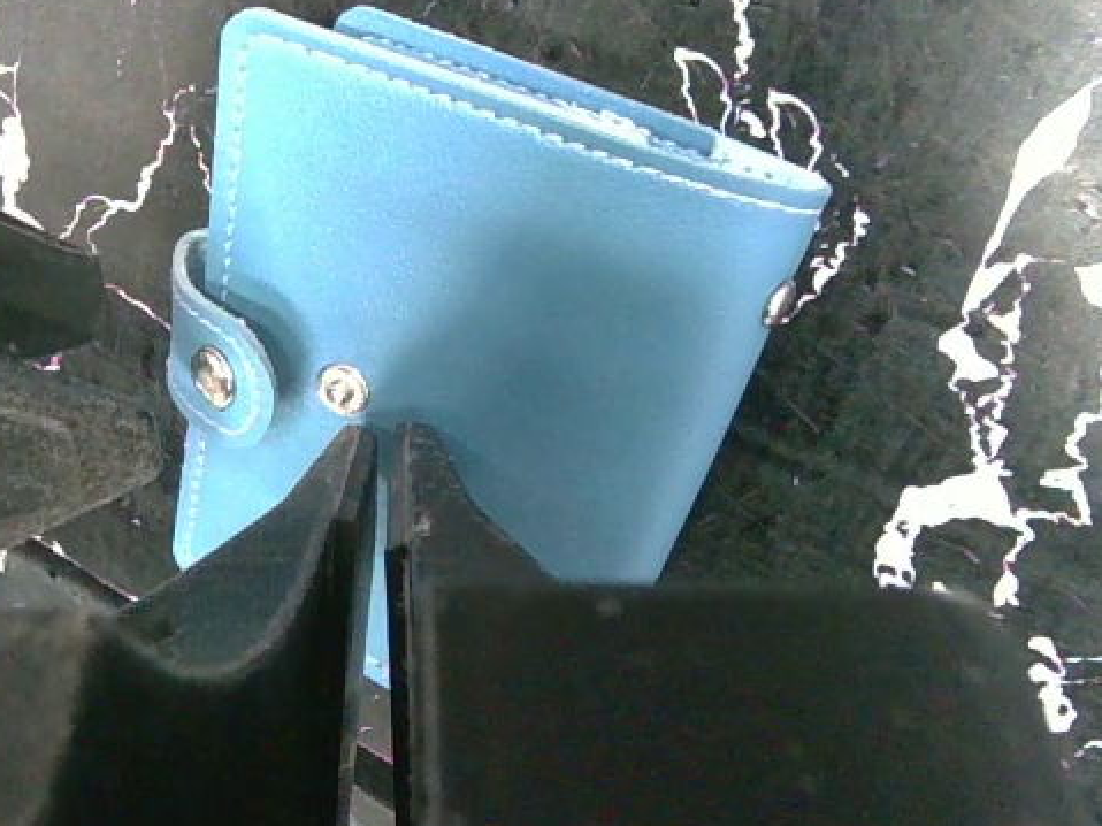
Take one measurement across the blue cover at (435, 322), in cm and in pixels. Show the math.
True span ≈ 8.4 cm
Edges: (175, 265), (742, 389)
Span in pixels = √((742 - 175)² + (389 - 265)²) = 580 px
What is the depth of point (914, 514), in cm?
13.7
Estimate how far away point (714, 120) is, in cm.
13.0
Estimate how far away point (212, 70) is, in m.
0.16
